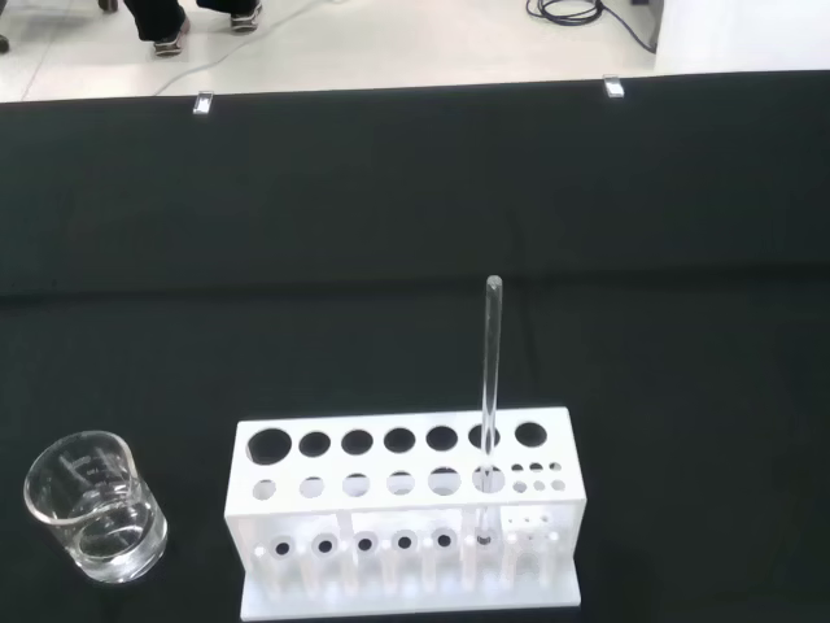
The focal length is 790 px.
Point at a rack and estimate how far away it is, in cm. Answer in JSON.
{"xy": [402, 509], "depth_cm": 50.0}
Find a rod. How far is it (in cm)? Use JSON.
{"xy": [492, 370], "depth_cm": 44.7}
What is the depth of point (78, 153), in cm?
90.5
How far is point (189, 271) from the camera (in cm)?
77.1
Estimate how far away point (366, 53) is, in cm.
242.0
